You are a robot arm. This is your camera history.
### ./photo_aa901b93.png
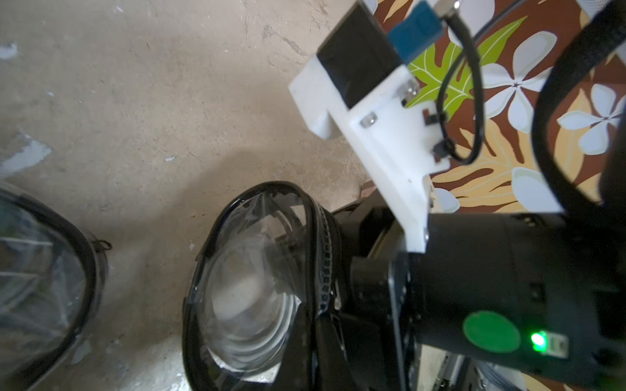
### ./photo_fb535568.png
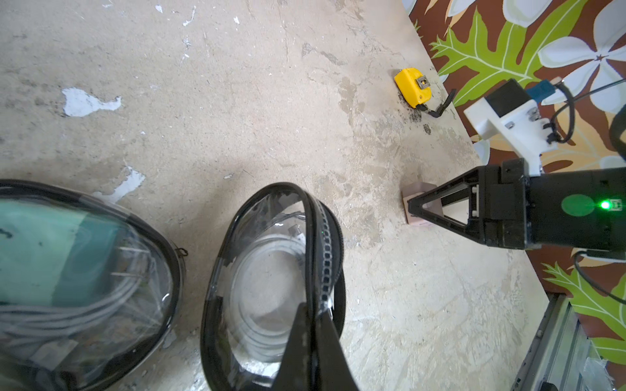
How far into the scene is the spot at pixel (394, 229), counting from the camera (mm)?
253 millimeters.
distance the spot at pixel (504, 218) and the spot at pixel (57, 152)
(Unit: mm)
311 millimeters.
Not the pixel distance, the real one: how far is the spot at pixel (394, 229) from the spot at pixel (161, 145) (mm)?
238 millimeters.
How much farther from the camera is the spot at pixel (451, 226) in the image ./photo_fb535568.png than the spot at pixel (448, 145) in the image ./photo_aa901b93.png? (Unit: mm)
124 millimeters.
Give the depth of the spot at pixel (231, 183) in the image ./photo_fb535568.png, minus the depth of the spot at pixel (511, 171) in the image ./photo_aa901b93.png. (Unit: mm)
-247 millimeters.
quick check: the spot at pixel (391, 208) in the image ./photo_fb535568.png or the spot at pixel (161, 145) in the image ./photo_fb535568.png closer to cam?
The spot at pixel (161, 145) in the image ./photo_fb535568.png.
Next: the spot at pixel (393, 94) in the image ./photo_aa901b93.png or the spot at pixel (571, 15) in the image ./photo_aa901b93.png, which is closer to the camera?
The spot at pixel (393, 94) in the image ./photo_aa901b93.png.
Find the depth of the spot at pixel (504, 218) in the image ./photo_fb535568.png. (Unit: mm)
171 millimeters.
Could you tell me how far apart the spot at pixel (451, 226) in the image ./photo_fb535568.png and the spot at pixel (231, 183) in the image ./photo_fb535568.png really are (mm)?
208 millimeters.
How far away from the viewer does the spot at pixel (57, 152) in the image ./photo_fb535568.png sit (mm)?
135 millimeters.
